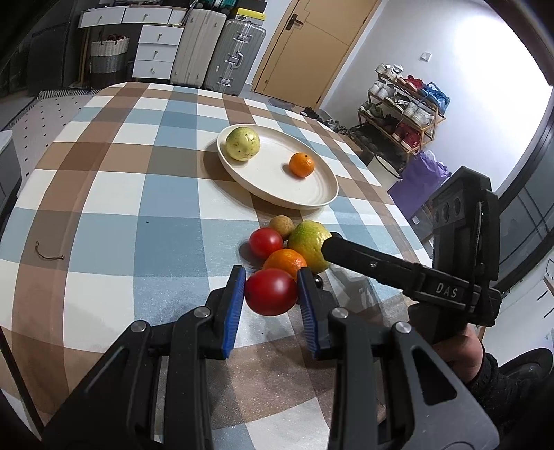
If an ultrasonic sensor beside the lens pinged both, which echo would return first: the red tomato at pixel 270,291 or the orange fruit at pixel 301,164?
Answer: the red tomato
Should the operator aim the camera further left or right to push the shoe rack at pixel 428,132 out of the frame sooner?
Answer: left
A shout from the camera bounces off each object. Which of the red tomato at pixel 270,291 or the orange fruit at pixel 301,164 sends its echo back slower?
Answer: the orange fruit
